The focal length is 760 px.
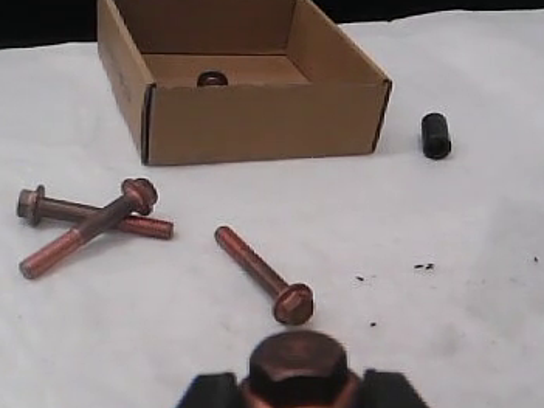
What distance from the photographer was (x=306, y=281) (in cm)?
36.2

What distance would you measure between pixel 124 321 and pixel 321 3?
1.501ft

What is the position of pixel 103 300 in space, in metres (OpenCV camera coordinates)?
(-0.073, 0.042, 0.332)

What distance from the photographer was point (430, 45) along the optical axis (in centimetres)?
65.4

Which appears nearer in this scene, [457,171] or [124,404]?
[124,404]

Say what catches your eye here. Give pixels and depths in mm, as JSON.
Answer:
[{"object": "bolt", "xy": [299, 380], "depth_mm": 107}]

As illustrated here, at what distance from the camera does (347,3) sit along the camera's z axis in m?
0.716

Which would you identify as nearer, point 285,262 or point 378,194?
point 285,262

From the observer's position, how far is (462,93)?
22.72 inches

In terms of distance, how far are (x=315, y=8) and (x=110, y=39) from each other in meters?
0.146

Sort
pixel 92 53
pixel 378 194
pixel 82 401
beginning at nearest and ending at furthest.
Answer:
1. pixel 82 401
2. pixel 378 194
3. pixel 92 53

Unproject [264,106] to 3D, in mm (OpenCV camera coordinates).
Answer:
(-4, -55, 429)

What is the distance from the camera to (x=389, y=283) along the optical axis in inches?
14.57

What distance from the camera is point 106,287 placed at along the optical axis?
0.339m

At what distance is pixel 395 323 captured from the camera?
346mm

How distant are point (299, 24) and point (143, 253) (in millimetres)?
261

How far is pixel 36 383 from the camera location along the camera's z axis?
0.947ft

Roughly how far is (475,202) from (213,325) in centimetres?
19.4
